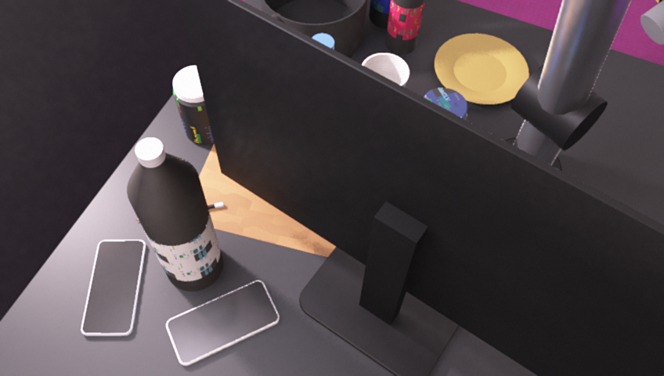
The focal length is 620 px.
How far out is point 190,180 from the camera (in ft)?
2.436

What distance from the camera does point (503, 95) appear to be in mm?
1130

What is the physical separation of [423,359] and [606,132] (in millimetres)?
549

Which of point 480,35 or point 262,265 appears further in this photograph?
point 480,35

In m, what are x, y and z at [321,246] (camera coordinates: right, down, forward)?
(-0.017, 0.092, 0.975)

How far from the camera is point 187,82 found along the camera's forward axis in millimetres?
976

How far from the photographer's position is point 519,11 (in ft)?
7.343

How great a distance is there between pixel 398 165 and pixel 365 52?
610 mm

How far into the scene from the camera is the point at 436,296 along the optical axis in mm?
800

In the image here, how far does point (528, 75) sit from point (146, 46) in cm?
89.6

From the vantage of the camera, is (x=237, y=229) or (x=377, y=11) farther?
(x=377, y=11)

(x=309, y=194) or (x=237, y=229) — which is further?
(x=237, y=229)

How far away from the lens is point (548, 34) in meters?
1.231

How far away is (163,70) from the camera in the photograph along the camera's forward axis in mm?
1614

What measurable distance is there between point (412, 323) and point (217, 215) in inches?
13.86

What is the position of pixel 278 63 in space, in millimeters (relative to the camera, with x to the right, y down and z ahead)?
(-54, -127, 627)

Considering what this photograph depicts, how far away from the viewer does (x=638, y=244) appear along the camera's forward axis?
0.503 metres
